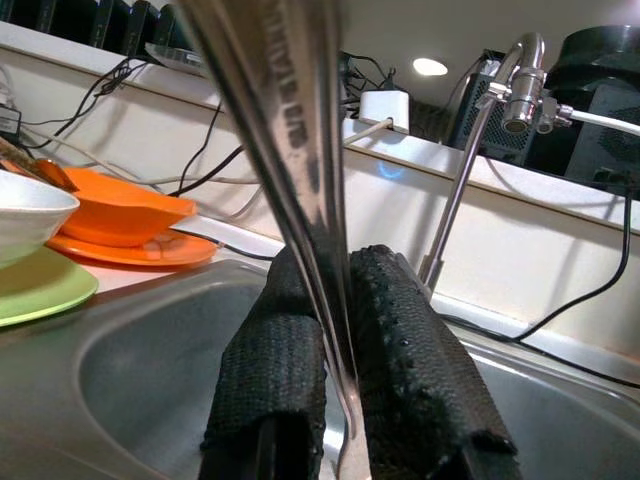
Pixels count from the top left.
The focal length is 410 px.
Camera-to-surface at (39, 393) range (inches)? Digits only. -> 7.4
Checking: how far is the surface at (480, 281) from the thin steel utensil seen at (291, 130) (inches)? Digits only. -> 22.9
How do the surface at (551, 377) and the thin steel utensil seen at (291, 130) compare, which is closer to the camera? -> thin steel utensil seen at (291, 130)
